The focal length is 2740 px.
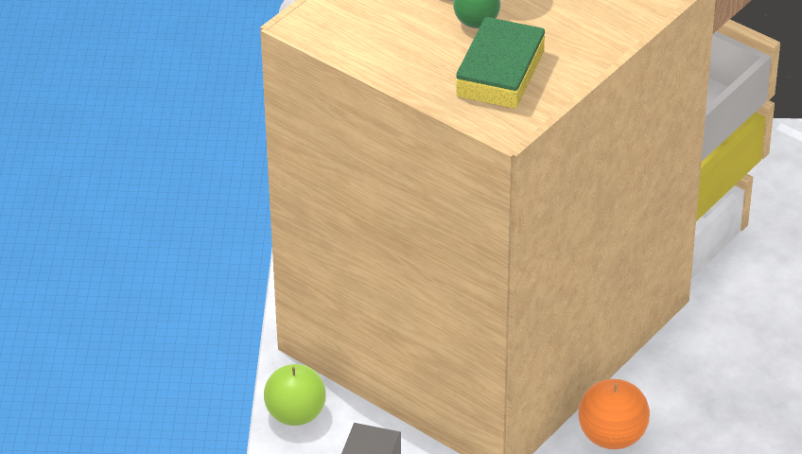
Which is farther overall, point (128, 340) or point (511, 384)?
point (128, 340)

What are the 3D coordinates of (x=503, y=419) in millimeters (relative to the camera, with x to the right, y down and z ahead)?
(99, 186, 2650)

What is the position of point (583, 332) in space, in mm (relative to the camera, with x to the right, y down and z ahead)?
(180, 104, 2702)

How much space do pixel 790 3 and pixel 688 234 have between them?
1.803ft

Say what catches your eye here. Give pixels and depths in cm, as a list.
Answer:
- sponge (500, 62): 247.5 cm

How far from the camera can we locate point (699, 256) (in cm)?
289.5

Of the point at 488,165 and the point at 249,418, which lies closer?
the point at 488,165

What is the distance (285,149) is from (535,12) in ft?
0.910

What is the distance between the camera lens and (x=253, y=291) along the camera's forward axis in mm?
3837

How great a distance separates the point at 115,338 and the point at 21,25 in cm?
72.5

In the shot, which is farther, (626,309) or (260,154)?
(260,154)

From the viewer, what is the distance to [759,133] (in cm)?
288.4

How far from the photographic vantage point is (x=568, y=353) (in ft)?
8.846

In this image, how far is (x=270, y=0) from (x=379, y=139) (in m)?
1.827

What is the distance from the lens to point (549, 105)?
2474 mm

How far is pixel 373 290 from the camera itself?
2.672 metres

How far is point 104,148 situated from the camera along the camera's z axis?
4.067 m

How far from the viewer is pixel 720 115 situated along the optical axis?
278.0cm
